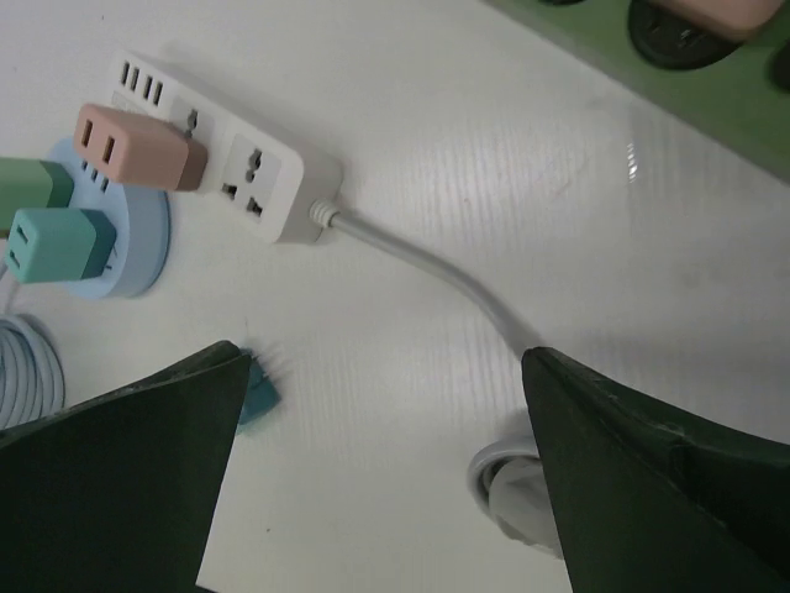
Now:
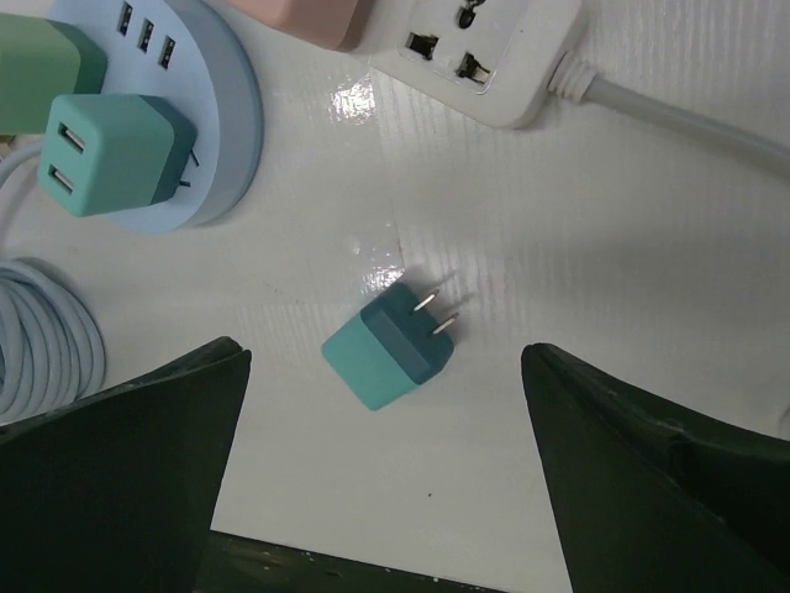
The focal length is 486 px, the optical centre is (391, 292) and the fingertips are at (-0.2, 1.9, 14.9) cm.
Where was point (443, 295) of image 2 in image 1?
[272, 360]
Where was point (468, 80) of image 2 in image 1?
[252, 214]
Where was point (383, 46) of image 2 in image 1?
[210, 189]
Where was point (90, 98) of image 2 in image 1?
[40, 210]
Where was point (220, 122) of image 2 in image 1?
[130, 228]
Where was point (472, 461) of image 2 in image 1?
[295, 500]
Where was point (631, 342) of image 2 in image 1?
[385, 407]
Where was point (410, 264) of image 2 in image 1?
[251, 336]
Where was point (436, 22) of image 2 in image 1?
[236, 178]
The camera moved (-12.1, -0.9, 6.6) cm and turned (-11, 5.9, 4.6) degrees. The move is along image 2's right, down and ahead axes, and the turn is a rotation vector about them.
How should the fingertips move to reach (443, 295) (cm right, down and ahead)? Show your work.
Match in image 1: (272, 360)
Lens distortion: small
Without the rotation = (272, 360) rotated by (11, -5.9, -4.6) degrees = (221, 278)
Parallax in x = 221 − 443 = -222 px
Pixels from centre = 221 − 391 = -170 px
Depth = (focal length × move right − pixels from centre × move ahead) ÷ parallax = (486 × (-12.1) − (-170) × 6.6) ÷ (-222) = (-5880.6 − (-1122)) ÷ (-222) = -4758.6 ÷ (-222) = 21.4 cm
Right of the camera = (x − centre x) × depth ÷ focal length = (443 − 391) × 21.4 ÷ 486 = 2.3 cm
Down from the camera = (y − centre y) × depth ÷ focal length = (295 − 292) × 21.4 ÷ 486 = 0.1 cm
From the fingertips = (right, down, depth) − fingertips = (2.3, 0.1, 21.4) − (-0.2, 1.9, 14.9) = (2.5, -1.8, 6.5) cm
Between the fingers? no
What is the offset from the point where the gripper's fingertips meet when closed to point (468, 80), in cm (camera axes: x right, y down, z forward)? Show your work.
Match in image 1: (252, 214)
Lens distortion: small
Without the rotation = (252, 214) rotated by (11, -5.9, -4.6) degrees = (177, 124)
Parallax in x = 177 − 468 = -291 px
Pixels from centre = 177 − 391 = -214 px
Depth = (focal length × move right − pixels from centre × move ahead) ÷ parallax = (486 × (-12.1) − (-214) × 6.6) ÷ (-291) = (-5880.6 − (-1412.4)) ÷ (-291) = -4468.2 ÷ (-291) = 15.4 cm
Right of the camera = (x − centre x) × depth ÷ focal length = (468 − 391) × 15.4 ÷ 486 = 2.4 cm
Down from the camera = (y − centre y) × depth ÷ focal length = (80 − 292) × 15.4 ÷ 486 = -6.7 cm
From the fingertips = (right, down, depth) − fingertips = (2.4, -6.7, 15.4) − (-0.2, 1.9, 14.9) = (2.6, -8.6, 0.5) cm
Between the fingers? no
